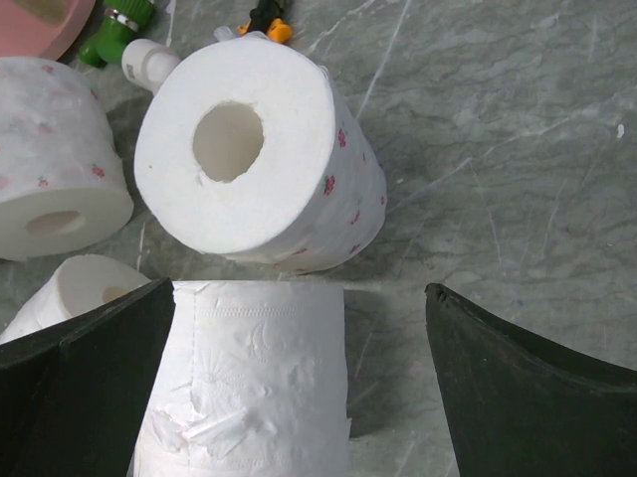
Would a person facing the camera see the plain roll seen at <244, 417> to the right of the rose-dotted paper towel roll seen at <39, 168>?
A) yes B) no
B) no
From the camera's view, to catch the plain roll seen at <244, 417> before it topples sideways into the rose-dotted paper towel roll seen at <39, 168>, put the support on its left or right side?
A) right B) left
B) left
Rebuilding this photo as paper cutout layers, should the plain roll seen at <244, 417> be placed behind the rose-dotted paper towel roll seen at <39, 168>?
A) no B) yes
A) no
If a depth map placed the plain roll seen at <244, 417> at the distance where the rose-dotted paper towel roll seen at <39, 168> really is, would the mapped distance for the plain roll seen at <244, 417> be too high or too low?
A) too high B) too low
A) too high
